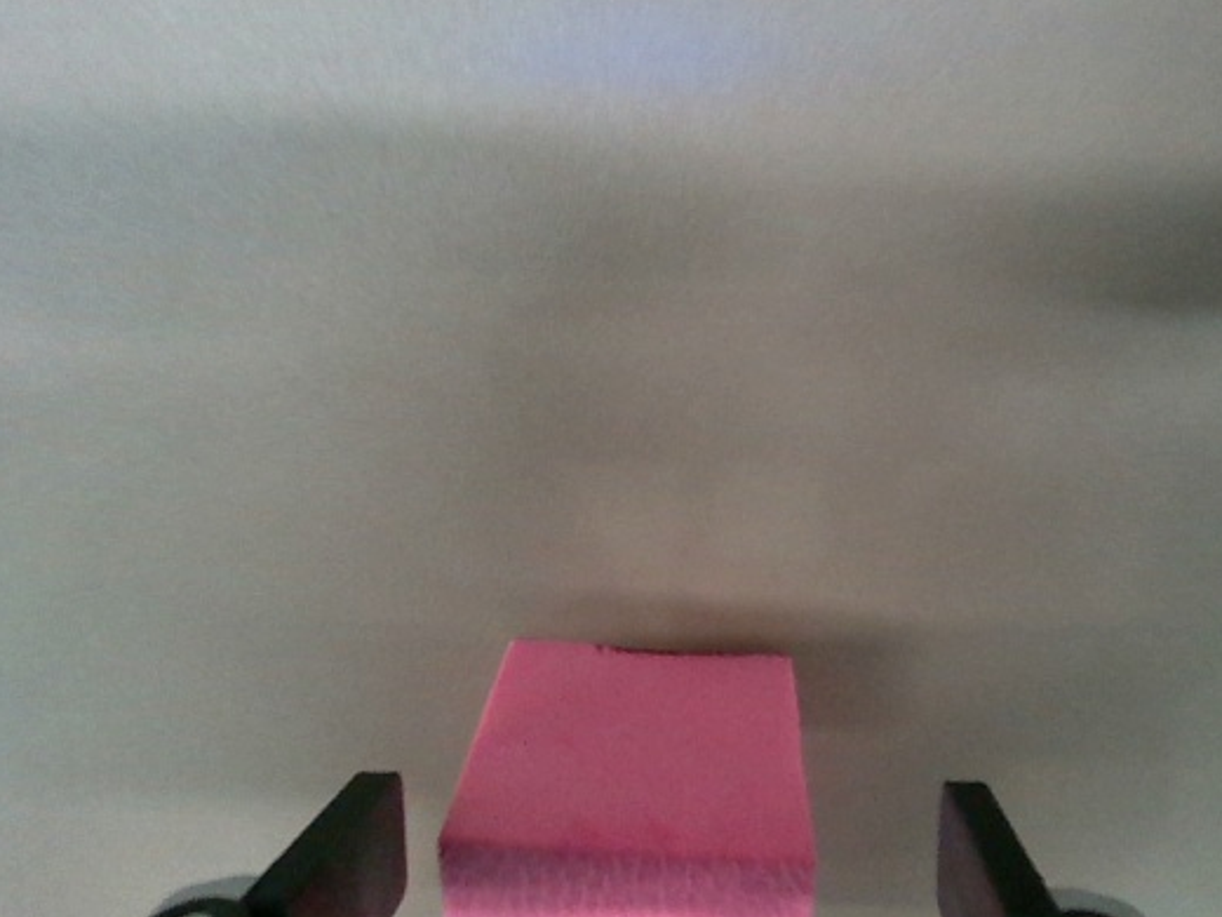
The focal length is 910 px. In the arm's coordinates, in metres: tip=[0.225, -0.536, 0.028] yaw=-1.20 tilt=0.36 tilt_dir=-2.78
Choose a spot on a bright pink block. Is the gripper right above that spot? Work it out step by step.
Bright pink block: at (630, 732)
Where the gripper would land: (674, 827)
Gap right in the picture ≈ -0.007 m
Gap up in the picture ≈ 0.015 m
Picture right, in the arm's axes = (cos(yaw), sin(yaw)) = (cos(-1.20), sin(-1.20)) = (0.362, -0.932)
Picture up, in the arm's axes = (-sin(yaw), cos(yaw)) = (0.932, 0.362)
Move = gap right · picture right + gap up · picture up = -0.007 · (0.362, -0.932) + 0.015 · (0.932, 0.362) = (0.011, 0.012) m
Target = tip + move = (0.225, -0.536) + (0.011, 0.012) = (0.236, -0.524) m
Length of the move = √(0.011² + 0.012²) = 0.016 m
Lined up (within 0.02 m)? 0.016 < 0.02, so yes
